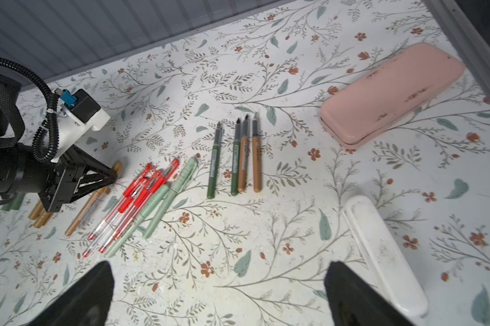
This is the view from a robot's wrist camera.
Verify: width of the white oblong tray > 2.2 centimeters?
Yes

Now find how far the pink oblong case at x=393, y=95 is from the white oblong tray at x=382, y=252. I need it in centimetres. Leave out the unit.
18.0

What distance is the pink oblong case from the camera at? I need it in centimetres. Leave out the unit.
28.6

